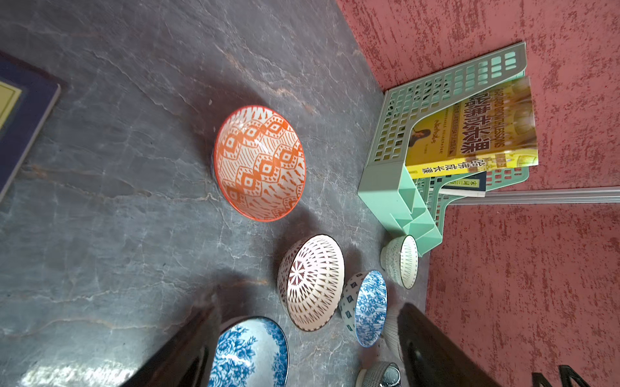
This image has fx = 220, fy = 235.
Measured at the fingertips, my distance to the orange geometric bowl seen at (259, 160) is 22 cm.
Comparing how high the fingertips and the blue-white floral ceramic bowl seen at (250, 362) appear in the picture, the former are higher.
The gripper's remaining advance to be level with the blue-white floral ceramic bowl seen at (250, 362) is 8 cm.
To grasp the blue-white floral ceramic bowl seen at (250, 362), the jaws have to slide left.
